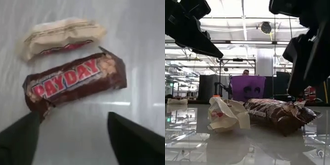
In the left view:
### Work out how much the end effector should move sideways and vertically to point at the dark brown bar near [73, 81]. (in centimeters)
left 0.0 / up 1.8

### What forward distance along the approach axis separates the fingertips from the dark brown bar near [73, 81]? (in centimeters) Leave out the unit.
2.3

